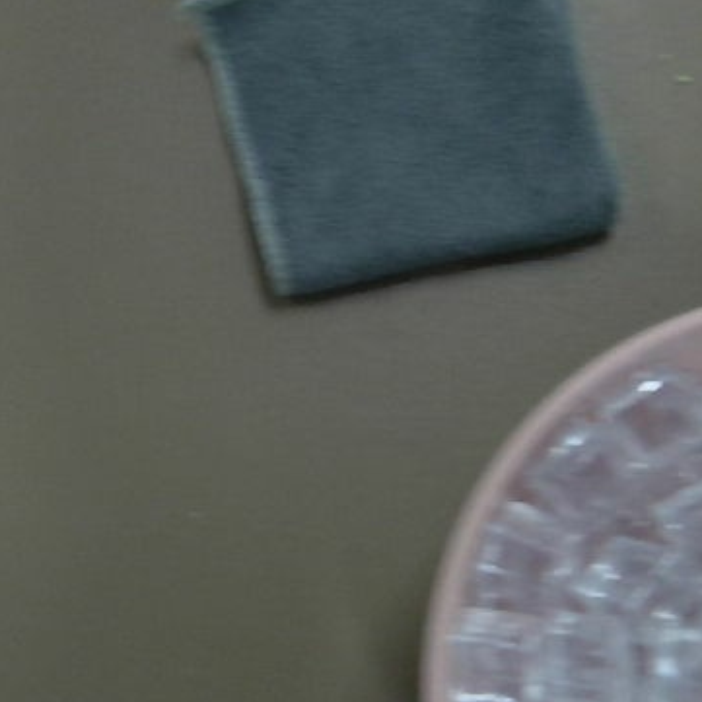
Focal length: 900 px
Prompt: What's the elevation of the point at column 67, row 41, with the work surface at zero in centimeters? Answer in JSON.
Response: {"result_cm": 0.0}

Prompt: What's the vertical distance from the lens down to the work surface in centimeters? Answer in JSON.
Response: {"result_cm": 31.2}

